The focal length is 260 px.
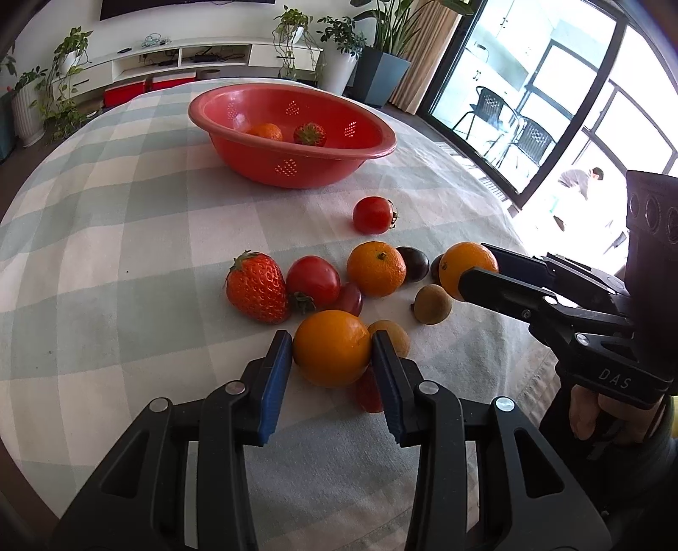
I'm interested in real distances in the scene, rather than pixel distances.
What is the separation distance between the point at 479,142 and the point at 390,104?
3.364 feet

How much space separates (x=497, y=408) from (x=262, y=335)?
0.125 metres

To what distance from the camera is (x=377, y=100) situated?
2079 millimetres

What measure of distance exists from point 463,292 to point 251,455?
0.137m

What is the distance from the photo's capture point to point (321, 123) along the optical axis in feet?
0.980

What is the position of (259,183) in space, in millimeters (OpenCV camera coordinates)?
(-66, -82, 226)

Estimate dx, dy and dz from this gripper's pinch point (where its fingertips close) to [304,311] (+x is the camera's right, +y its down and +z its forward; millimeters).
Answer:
(-15, -12, 18)

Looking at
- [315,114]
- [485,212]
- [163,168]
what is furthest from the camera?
[485,212]

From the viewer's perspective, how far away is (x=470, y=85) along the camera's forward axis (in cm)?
190.6

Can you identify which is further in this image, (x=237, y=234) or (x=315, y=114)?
(x=315, y=114)

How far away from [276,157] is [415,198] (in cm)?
17.2

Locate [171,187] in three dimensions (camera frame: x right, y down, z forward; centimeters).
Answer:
(-14.2, -7.6, 19.4)

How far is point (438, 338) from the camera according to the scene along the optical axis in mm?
178

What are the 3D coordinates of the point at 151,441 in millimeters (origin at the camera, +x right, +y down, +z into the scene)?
(-49, 46, 48)

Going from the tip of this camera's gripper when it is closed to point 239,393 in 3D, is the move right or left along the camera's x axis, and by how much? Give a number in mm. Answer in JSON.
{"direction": "left", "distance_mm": 29}

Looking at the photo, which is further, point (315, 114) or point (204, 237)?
point (315, 114)

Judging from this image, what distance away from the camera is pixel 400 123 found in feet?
1.526

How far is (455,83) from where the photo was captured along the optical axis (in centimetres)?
202.9

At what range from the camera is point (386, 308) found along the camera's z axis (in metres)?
0.181

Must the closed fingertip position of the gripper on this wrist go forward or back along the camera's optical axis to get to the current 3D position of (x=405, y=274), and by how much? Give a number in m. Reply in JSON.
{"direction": "forward", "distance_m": 0.046}

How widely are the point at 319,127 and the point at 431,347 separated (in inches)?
9.85

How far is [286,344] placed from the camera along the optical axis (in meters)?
0.112

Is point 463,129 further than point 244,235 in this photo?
Yes

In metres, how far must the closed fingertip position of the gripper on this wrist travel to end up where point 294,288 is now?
0.038

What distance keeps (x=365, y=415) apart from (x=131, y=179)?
0.905ft

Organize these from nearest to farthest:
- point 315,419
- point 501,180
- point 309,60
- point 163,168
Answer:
1. point 315,419
2. point 163,168
3. point 309,60
4. point 501,180

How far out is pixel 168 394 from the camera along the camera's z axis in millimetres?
108
